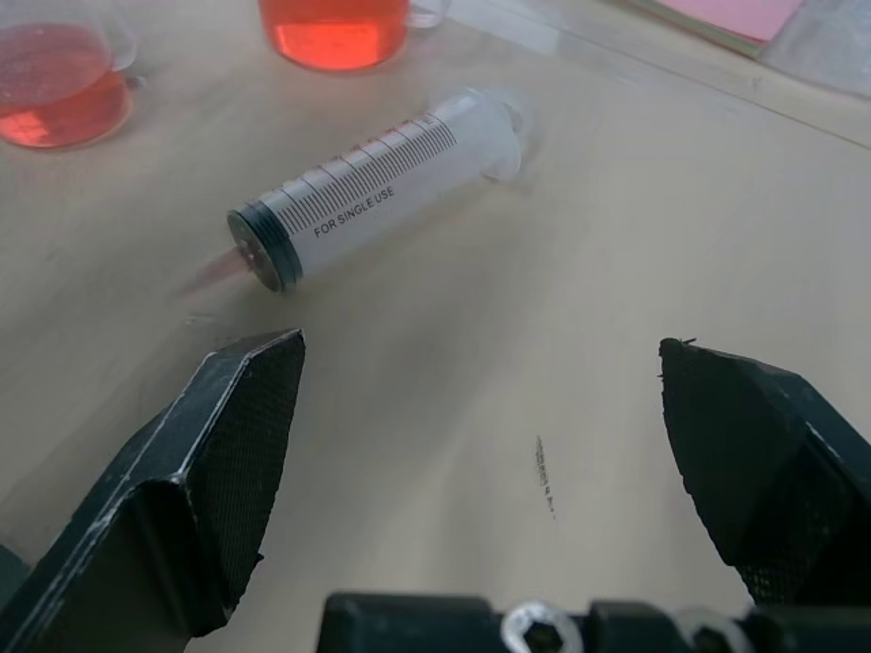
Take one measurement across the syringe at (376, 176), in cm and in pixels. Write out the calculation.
Real size ≈ 3.5 cm
Endpoints: (361, 146), (400, 222)
Apparent size = √((400 − 361)² + (222 − 146)²) = 85 px
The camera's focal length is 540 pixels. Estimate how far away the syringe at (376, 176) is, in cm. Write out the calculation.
Distance = focal length × real size / apparent size = 540 × 3.5 / 85 = 22.2 cm
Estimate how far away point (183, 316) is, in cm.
20.0
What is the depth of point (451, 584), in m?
0.155
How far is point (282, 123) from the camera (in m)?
0.259
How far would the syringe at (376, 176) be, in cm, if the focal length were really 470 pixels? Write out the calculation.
Distance = focal length × real size / apparent size = 470 × 3.5 / 85 = 19.4 cm
